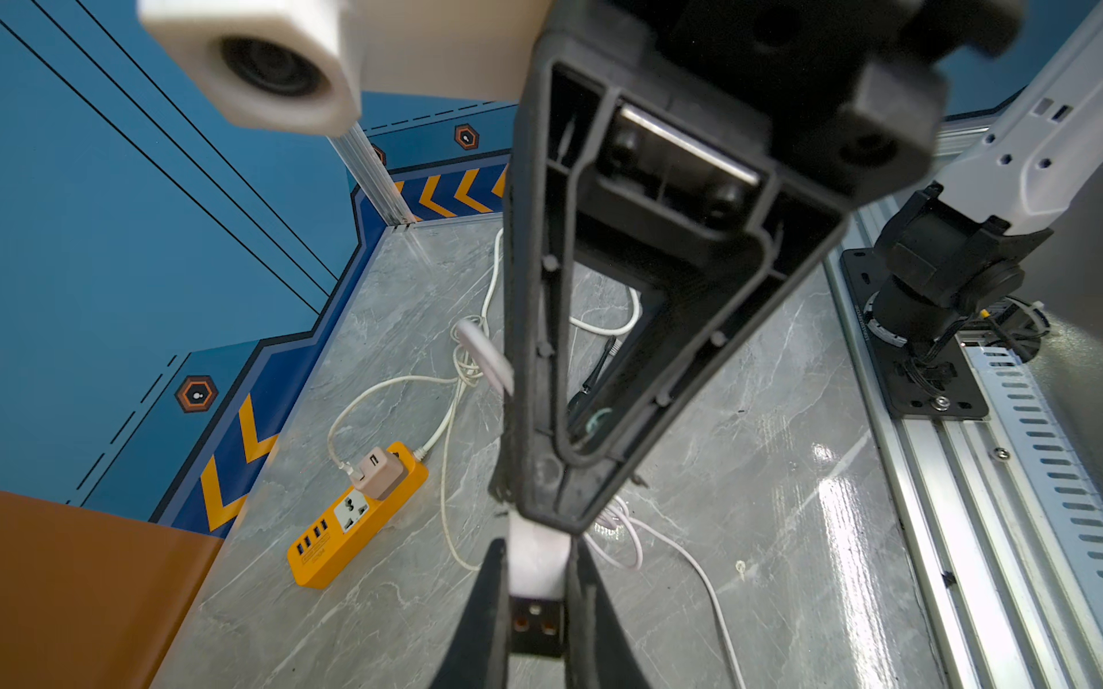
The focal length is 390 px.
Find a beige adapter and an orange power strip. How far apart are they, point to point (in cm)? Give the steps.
Beige adapter: pixel (381, 472), depth ≈ 39.8 cm
Orange power strip: pixel (353, 519), depth ≈ 42.2 cm
Difference in the image plane ≈ 7.0 cm
Depth difference = 42.2 − 39.8 = 2.4 cm
Distance = √(difference in the image plane² + depth difference²) = √(7.0² + 2.4²) = 7.4 cm
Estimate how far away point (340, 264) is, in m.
0.71
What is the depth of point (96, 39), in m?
0.40
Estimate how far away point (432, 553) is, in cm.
41.1
